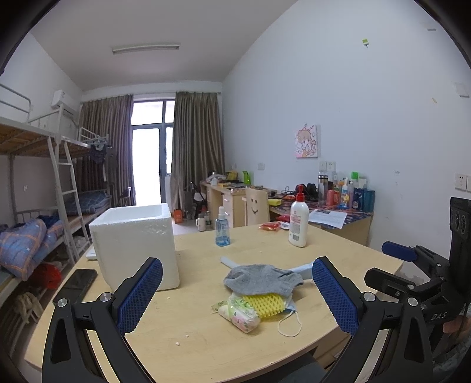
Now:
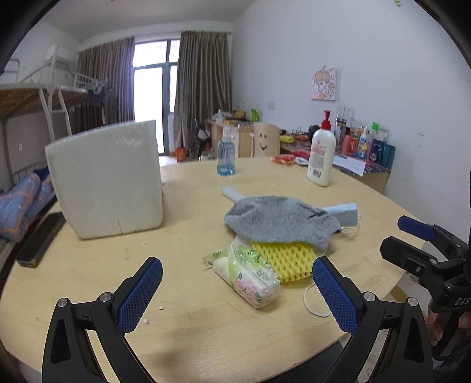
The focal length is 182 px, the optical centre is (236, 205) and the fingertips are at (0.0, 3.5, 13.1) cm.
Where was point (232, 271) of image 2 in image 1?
[230, 312]
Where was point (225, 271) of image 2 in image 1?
[226, 313]
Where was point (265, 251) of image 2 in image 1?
[251, 300]
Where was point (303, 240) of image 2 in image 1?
[273, 291]
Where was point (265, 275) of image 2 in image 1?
[249, 312]
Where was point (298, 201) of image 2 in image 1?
[272, 267]
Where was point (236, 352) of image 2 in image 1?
[234, 357]
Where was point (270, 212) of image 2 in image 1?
[254, 275]
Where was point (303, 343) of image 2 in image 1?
[277, 351]
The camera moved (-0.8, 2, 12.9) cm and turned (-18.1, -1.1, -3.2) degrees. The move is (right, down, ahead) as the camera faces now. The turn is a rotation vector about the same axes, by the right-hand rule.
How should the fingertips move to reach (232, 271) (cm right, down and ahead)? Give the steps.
In image 1: (230, 312)
Lens distortion: too large to triangulate
Depth by eye ≈ 17.0 cm
Right of the camera ≈ -0.5 cm
Down from the camera ≈ 6.5 cm
Offset = (right, down, depth) − fingertips = (-0.5, 6.5, 17.0) − (0.0, 3.5, 13.1) = (-0.5, 3.0, 3.9) cm
Between the fingers? no
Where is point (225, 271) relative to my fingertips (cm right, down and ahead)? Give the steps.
In image 1: (226, 313)
Lens distortion: too large to triangulate
Depth by eye ≈ 18.0 cm
Right of the camera ≈ -1.2 cm
Down from the camera ≈ 6.9 cm
Offset = (right, down, depth) − fingertips = (-1.2, 6.9, 18.0) − (0.0, 3.5, 13.1) = (-1.2, 3.4, 4.9) cm
Between the fingers? no
